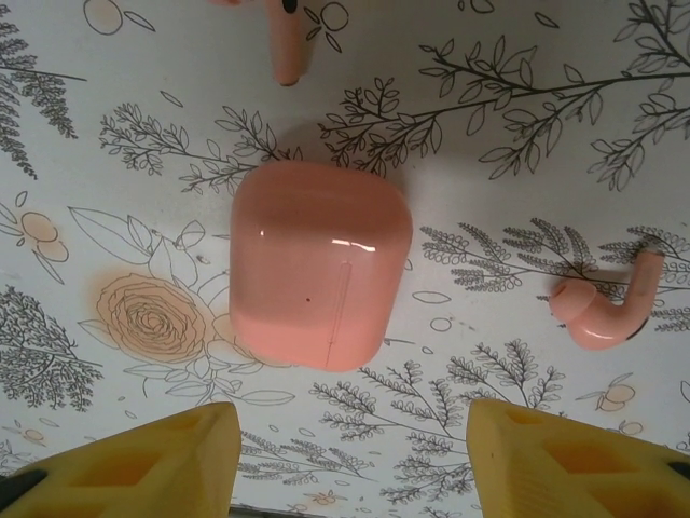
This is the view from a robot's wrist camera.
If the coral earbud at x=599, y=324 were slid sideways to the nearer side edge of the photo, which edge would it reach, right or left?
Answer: Right
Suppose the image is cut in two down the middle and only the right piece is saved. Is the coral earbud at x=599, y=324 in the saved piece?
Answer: Yes
